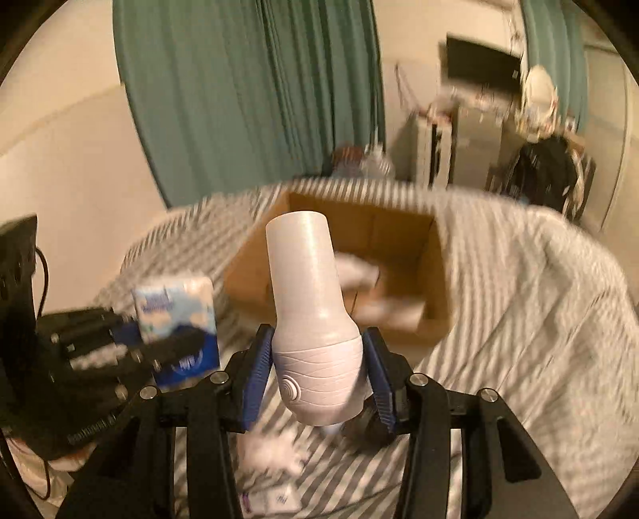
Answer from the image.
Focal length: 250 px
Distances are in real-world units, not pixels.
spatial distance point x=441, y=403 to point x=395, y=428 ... 0.7in
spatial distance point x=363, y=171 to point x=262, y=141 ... 30.8in
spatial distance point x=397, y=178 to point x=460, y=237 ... 78.6in
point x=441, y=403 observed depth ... 2.5in
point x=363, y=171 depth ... 61.5in
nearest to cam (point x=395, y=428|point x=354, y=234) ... Point x=395, y=428
